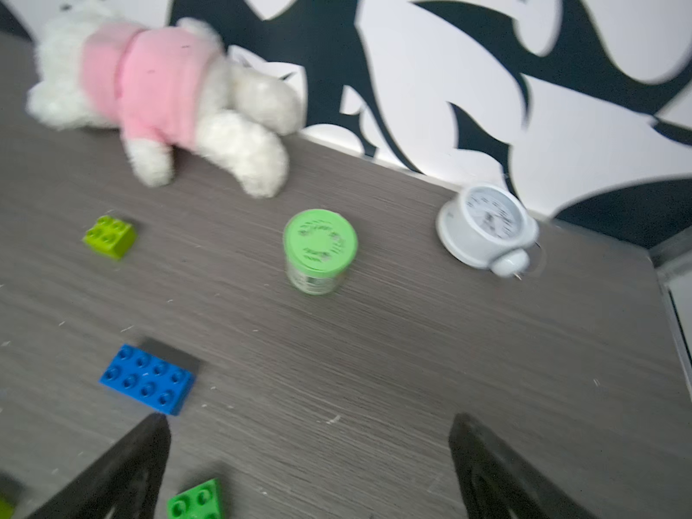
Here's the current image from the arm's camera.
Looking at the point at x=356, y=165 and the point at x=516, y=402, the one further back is the point at x=356, y=165.
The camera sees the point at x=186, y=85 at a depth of 286 millimetres.
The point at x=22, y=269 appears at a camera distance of 257 millimetres.
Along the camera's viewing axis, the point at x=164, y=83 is 282 millimetres out.
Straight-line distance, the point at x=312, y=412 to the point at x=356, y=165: 306 millimetres.
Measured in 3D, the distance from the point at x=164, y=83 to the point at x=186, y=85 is 22 millimetres.
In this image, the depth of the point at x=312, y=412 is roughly 246 millimetres.
